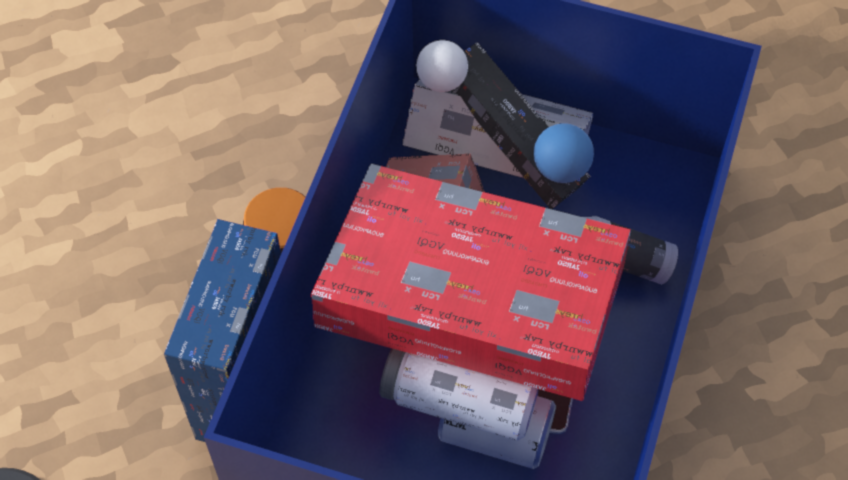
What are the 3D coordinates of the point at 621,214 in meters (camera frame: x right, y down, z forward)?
(0.231, -0.030, 1.750)

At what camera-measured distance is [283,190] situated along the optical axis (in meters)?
1.642

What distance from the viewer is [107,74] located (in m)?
1.856

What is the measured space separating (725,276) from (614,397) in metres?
0.204

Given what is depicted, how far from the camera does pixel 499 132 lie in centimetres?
168.5

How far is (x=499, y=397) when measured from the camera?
148.5cm

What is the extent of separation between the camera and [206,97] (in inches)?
72.38

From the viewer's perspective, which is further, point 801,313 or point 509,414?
point 801,313

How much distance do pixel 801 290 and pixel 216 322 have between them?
683 millimetres

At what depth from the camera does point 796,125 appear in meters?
1.814

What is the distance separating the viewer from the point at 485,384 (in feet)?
4.889

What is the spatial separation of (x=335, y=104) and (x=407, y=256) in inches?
15.48

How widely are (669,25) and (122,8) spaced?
2.346 feet

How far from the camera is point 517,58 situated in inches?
68.79

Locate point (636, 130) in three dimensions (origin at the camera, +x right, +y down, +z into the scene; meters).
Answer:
(0.255, -0.131, 1.794)

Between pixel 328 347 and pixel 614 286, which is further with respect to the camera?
pixel 328 347

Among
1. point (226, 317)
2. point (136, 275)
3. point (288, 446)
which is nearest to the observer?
point (226, 317)
